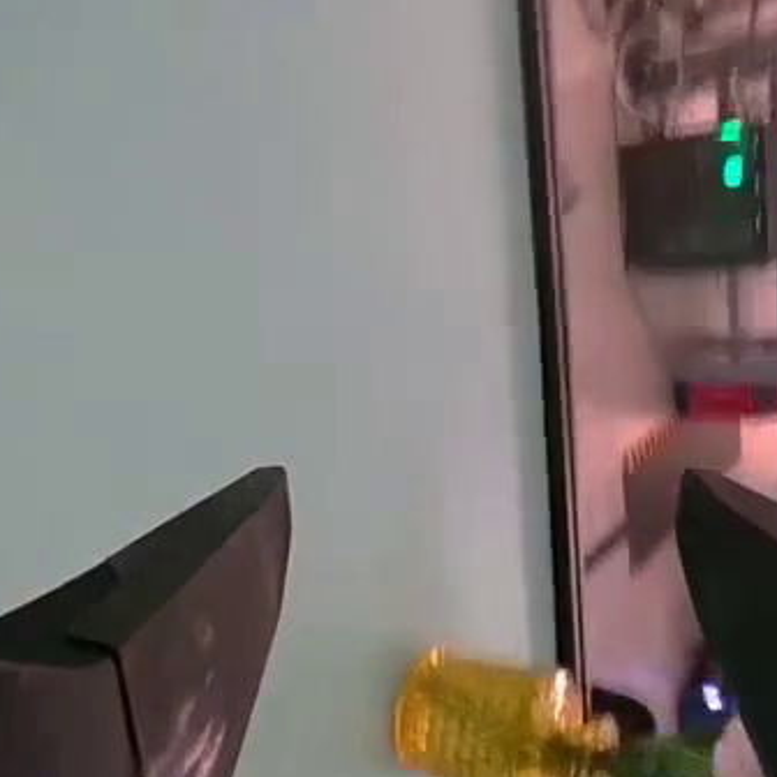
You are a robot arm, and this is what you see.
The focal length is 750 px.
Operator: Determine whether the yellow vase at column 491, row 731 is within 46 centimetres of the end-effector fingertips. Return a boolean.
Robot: True
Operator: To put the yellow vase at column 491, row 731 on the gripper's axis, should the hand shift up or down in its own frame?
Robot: Down
